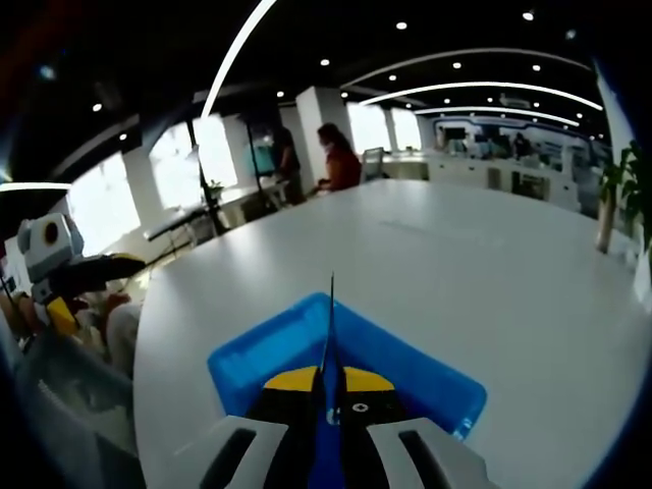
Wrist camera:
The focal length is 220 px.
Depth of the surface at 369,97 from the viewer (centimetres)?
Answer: 405
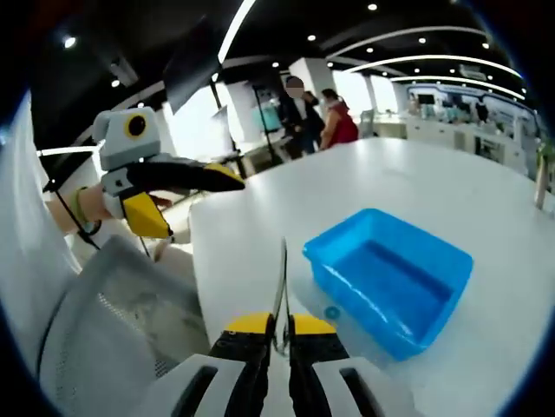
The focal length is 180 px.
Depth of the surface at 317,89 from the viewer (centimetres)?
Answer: 302
